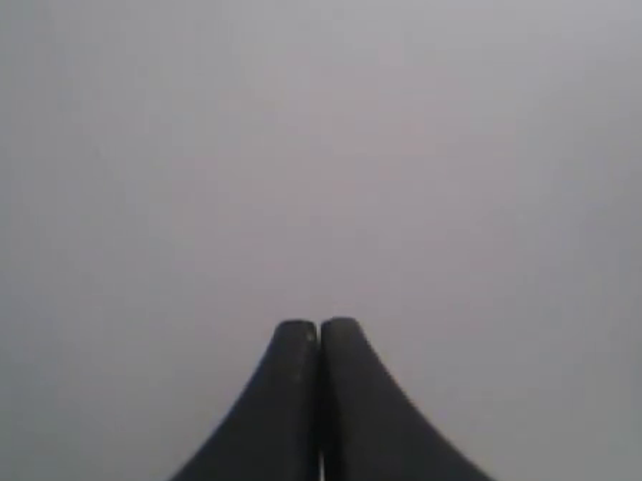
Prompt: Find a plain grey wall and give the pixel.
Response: (x=311, y=75)

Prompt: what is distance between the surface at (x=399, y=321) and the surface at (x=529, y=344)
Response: 4.3 inches or so.

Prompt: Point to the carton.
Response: There isn't a carton in this view.

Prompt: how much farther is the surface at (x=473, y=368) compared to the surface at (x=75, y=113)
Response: I'd say 3.5 inches.

